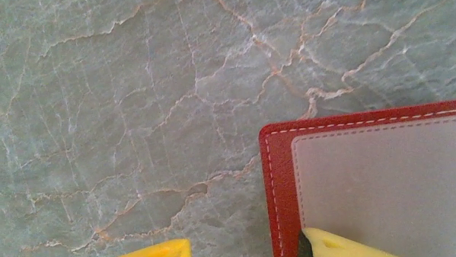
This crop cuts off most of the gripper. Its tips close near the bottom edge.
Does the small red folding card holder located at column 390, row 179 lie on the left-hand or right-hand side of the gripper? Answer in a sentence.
From the hand's current position, the small red folding card holder located at column 390, row 179 is to the right.

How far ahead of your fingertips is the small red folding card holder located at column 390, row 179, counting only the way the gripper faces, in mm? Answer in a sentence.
The gripper's remaining advance to be level with the small red folding card holder located at column 390, row 179 is 6 mm.

